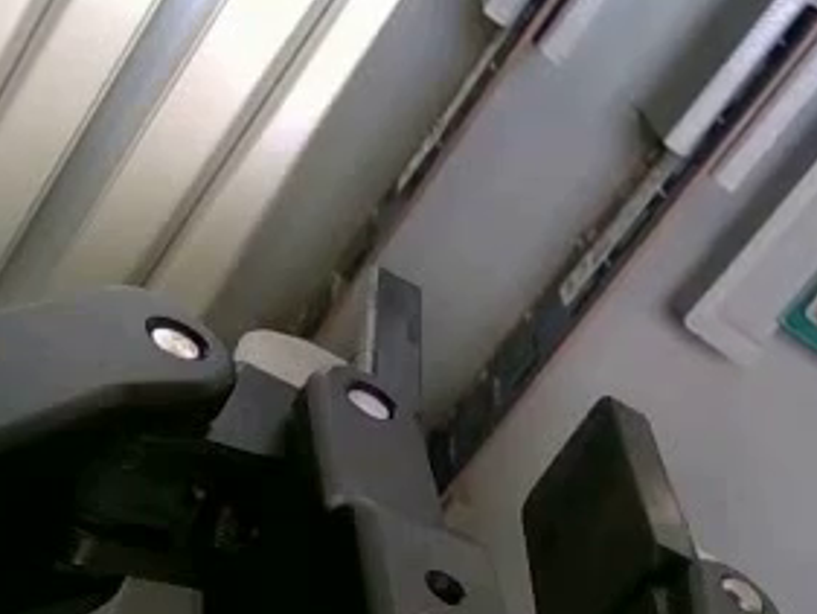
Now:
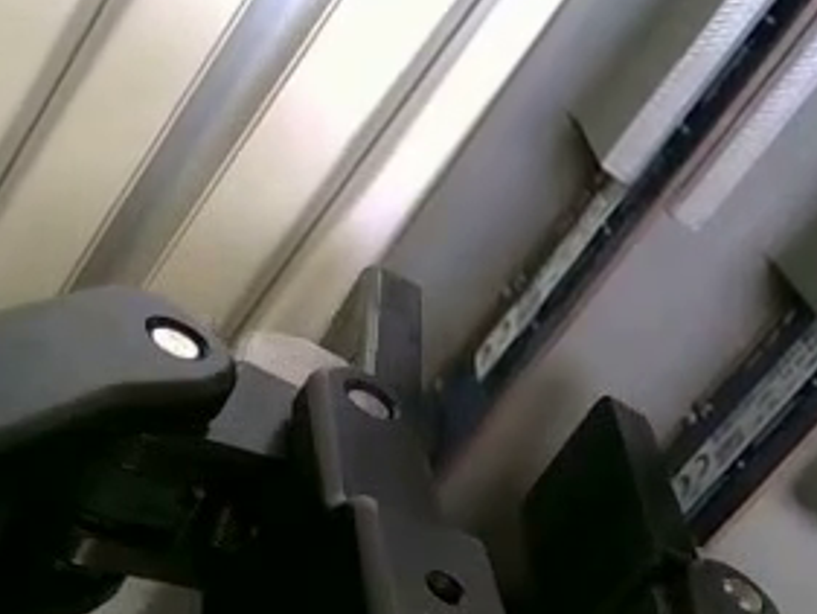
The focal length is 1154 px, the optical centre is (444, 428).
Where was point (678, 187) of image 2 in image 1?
[542, 27]
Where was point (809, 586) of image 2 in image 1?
[685, 394]
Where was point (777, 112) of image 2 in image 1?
out of view
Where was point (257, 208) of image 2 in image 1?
[227, 67]
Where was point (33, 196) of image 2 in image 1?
[49, 57]
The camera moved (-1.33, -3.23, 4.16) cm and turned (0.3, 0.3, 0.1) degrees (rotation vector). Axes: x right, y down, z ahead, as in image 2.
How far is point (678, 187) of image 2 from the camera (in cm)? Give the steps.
In image 1: (542, 27)
Lens distortion: small
With the camera's turn undone = (542, 27) rotated by (-0.3, -0.3, -0.1) degrees = (535, 34)
Parallax in y = 34 − 187 = -153 px
Pixels from centre = 34 − 428 = -394 px
Depth = (focal length × move down − pixels from centre × move ahead) ÷ parallax = (1154 × (-3.23) − (-394) × 4.16) ÷ (-153) = (-3727.42 − (-1639.04)) ÷ (-153) = -2088.38 ÷ (-153) = 13.6 cm
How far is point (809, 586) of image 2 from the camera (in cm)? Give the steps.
In image 1: (685, 394)
Lens distortion: small
With the camera's turn undone = (685, 394) rotated by (-0.3, -0.3, -0.1) degrees = (679, 400)
Parallax in y = 400 − 586 = -186 px
Pixels from centre = 400 − 428 = -28 px
Depth = (focal length × move down − pixels from centre × move ahead) ÷ parallax = (1154 × (-3.23) − (-28) × 4.16) ÷ (-186) = (-3727.42 − (-116.48)) ÷ (-186) = -3610.94 ÷ (-186) = 19.4 cm
